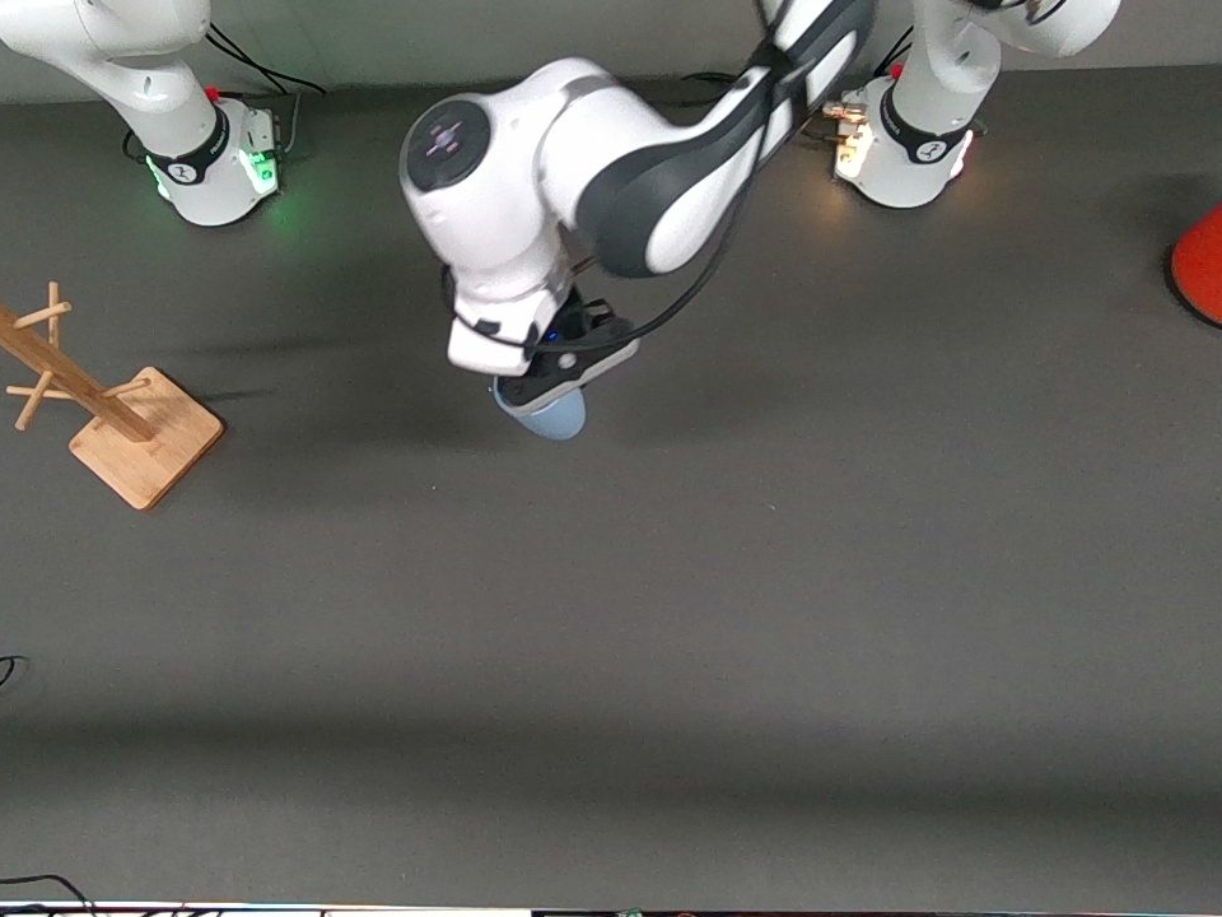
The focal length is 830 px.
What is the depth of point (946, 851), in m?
0.929
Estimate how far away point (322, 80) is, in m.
1.347
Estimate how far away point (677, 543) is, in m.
1.066
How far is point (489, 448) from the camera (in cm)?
112.5
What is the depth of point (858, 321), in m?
1.164
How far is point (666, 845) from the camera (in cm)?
94.6
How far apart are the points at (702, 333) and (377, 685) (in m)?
0.643
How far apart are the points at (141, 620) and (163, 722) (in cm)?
13.3
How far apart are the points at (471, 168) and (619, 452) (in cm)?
63.2
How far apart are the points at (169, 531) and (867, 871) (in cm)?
94.4
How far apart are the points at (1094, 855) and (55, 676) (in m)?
1.234
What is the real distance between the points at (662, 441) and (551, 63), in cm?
61.5
